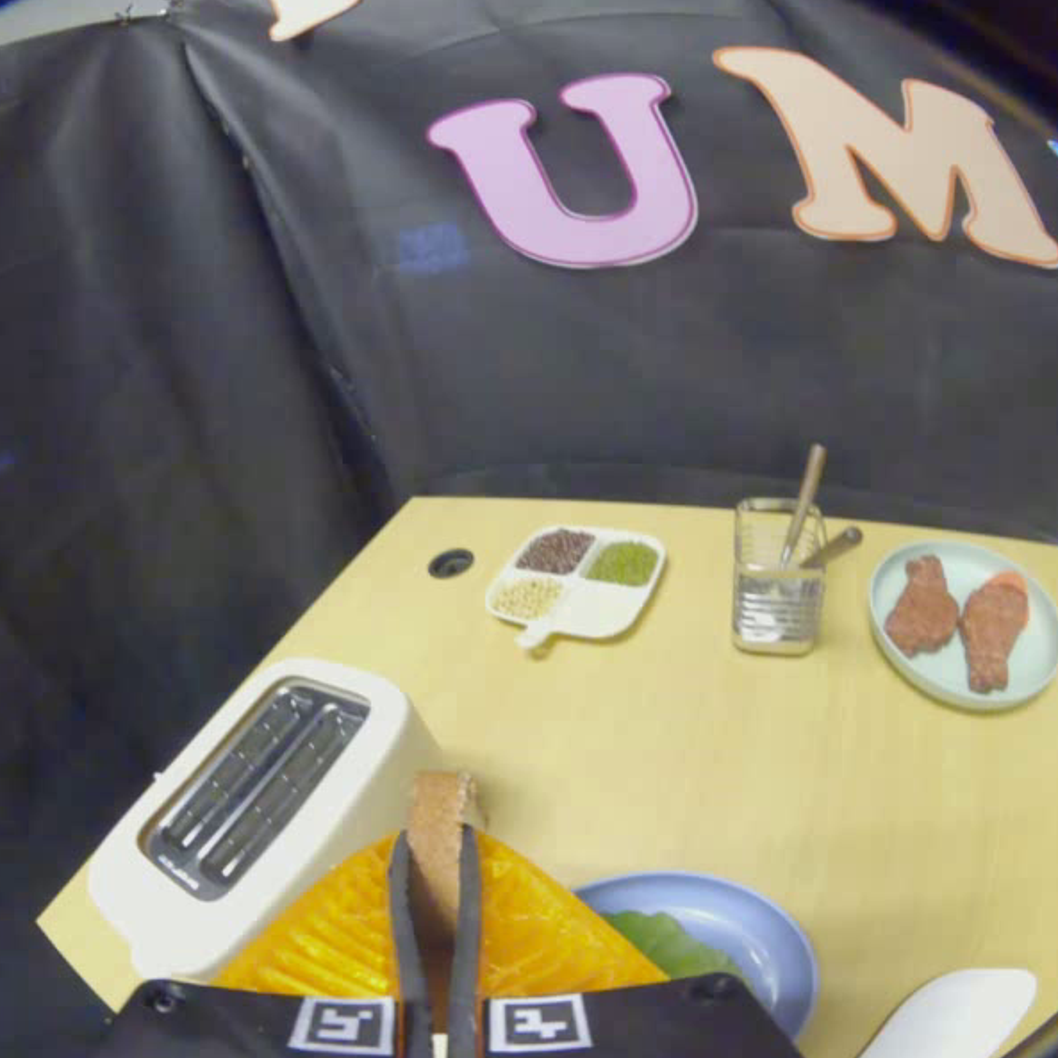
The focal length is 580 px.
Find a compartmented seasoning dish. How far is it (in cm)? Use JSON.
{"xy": [575, 586], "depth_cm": 55.2}
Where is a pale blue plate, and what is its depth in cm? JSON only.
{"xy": [725, 916], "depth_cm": 27.5}
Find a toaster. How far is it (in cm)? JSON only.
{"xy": [281, 794], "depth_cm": 27.4}
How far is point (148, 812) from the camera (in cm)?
27.2
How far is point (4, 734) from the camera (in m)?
0.545
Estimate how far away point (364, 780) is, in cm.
26.8
